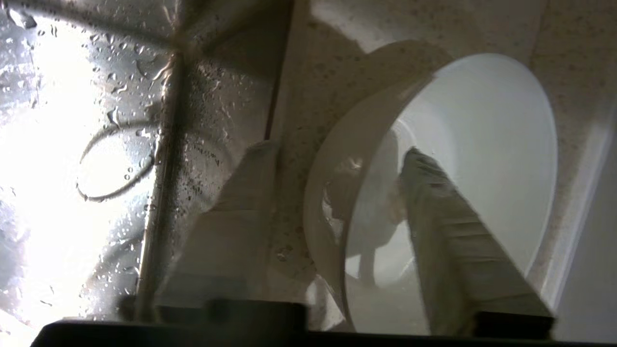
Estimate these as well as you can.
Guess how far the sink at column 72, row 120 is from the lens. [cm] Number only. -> 26.9
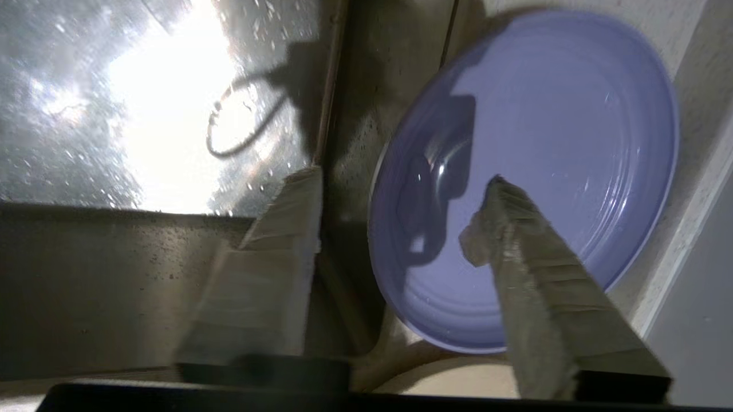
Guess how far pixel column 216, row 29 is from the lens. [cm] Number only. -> 33.8
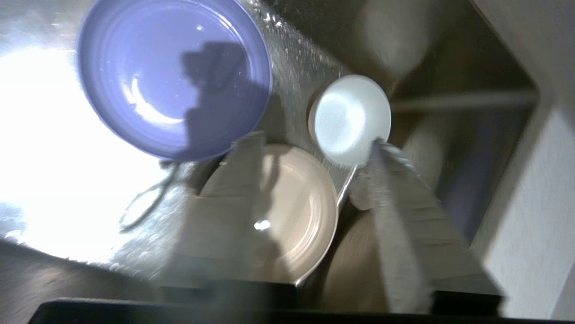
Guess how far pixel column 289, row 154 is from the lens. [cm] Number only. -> 41.5
